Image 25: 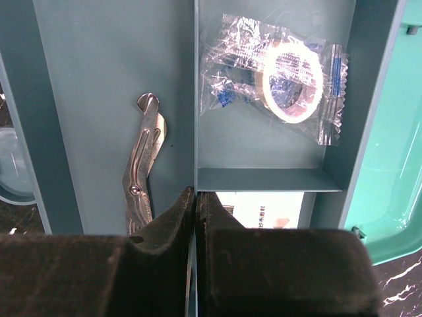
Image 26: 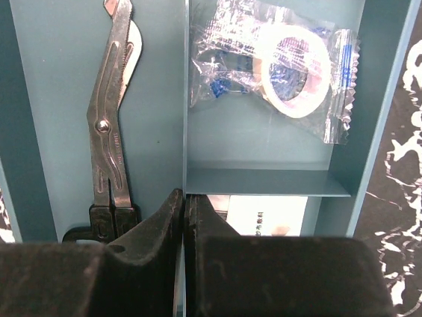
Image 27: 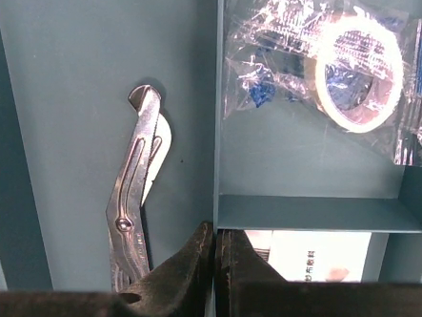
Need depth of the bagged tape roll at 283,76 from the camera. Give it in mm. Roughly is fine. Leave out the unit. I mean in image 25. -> 111
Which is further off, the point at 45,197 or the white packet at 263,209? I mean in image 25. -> white packet at 263,209
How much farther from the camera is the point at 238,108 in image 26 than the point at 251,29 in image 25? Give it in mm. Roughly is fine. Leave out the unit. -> 28
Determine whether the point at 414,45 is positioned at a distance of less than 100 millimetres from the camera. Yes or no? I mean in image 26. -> no
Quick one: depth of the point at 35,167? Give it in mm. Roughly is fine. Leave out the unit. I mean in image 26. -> 134
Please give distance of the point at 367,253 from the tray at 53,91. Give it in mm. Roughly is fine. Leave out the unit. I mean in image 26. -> 135
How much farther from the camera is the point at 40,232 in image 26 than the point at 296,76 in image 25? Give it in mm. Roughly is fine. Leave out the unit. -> 30
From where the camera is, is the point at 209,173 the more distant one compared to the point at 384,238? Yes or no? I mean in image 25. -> no
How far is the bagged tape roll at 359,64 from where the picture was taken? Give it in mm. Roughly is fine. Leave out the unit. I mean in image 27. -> 111
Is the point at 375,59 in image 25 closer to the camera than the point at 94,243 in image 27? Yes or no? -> yes
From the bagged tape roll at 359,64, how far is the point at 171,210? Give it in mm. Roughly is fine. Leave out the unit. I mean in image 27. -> 86
